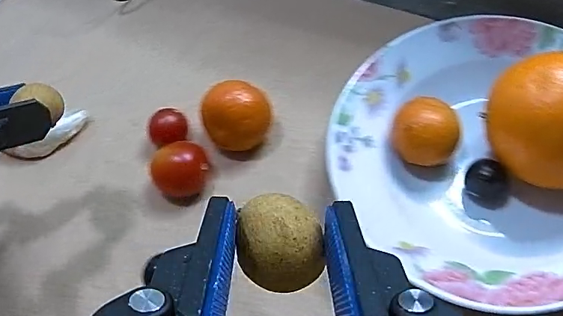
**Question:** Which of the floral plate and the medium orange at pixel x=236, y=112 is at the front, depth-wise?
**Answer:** The floral plate

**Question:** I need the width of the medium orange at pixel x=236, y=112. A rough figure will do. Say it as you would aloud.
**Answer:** Four centimetres

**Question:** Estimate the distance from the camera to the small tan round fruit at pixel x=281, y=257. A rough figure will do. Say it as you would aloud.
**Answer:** Eleven centimetres

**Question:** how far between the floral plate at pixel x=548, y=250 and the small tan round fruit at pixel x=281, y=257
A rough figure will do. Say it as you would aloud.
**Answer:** Fourteen centimetres

